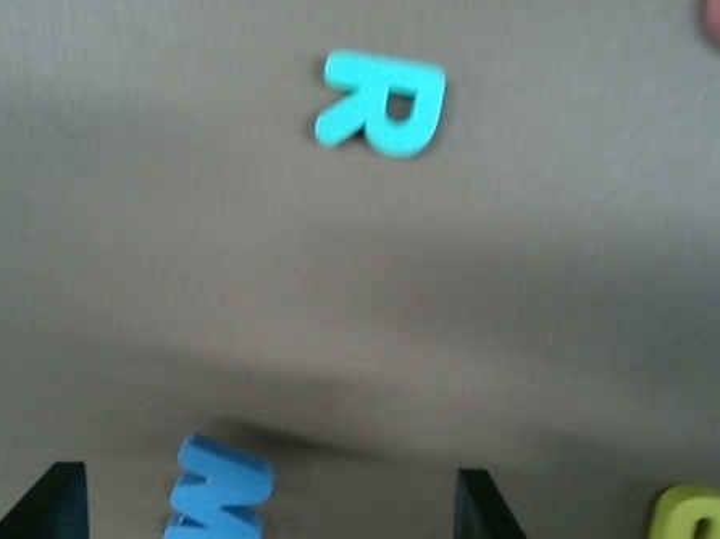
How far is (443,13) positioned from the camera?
0.178m

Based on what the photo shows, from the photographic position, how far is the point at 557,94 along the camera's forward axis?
18.4 cm

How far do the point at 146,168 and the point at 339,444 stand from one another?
0.349 ft

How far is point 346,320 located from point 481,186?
5.8 centimetres

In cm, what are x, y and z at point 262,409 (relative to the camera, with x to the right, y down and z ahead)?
(-3.2, 4.5, 20.1)

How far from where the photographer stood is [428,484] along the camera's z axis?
208 millimetres

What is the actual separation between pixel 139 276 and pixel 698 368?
176mm

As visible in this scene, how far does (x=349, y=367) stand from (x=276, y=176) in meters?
0.064

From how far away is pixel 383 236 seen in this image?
0.190 m

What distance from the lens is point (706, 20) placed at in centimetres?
18.1

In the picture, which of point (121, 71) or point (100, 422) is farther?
point (100, 422)

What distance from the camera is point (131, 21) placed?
0.175 meters

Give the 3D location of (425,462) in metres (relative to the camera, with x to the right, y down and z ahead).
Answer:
(0.021, 0.063, 0.206)

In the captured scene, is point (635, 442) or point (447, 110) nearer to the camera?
point (447, 110)

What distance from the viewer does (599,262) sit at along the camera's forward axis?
0.194 m

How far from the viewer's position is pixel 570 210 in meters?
0.191

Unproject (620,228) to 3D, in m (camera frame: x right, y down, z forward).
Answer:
(0.077, -0.012, 0.193)

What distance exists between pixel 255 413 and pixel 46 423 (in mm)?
70

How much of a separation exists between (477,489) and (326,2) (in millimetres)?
134

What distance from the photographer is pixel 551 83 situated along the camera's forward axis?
18.3 centimetres

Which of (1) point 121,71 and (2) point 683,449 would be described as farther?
(2) point 683,449
